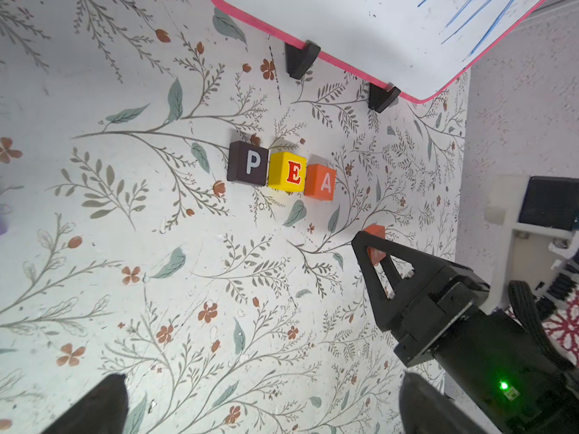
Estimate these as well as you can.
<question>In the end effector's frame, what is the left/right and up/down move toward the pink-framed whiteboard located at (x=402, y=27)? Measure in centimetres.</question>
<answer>12.2cm right, then 12.1cm up.</answer>
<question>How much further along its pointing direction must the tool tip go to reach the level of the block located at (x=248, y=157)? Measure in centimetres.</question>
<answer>Roughly 16.8cm.</answer>
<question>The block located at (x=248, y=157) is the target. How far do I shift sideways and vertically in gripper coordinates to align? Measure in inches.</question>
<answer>0.7in left, then 1.2in up.</answer>
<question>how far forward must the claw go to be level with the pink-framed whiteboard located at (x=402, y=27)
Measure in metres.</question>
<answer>Roughly 0.250m.</answer>
